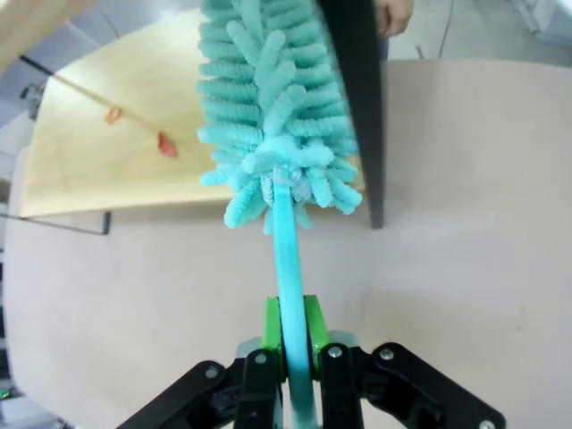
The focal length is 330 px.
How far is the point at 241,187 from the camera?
0.130 meters

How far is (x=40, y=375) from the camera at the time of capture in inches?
19.35

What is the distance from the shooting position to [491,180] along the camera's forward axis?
281 millimetres

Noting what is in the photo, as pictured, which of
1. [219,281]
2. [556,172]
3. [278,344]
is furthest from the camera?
[219,281]

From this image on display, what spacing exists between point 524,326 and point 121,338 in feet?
1.703

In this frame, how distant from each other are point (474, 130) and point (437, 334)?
0.216 meters

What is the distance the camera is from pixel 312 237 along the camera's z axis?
0.358 meters

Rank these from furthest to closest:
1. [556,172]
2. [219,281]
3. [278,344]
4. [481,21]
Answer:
[481,21], [219,281], [556,172], [278,344]

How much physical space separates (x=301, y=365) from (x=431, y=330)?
0.776 feet

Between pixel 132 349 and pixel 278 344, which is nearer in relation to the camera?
pixel 278 344

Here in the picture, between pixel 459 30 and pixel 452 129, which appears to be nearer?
pixel 452 129

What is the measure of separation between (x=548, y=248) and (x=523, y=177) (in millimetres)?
78

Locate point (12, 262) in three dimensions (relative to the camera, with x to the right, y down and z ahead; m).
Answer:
(-0.625, 0.088, 0.571)

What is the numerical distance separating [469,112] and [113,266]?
0.522 m

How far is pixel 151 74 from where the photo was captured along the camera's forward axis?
0.802ft

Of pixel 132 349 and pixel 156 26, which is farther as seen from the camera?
pixel 132 349

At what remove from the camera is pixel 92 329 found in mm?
454

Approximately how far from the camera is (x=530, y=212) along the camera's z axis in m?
0.259

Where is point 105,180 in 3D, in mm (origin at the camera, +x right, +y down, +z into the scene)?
(-150, -38, 251)

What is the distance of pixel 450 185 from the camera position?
30.0 centimetres

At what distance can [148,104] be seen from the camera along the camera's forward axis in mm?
240

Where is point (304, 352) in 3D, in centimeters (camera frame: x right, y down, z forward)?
(0.9, 4.7, 11.3)

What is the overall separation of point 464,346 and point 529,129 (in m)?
0.238
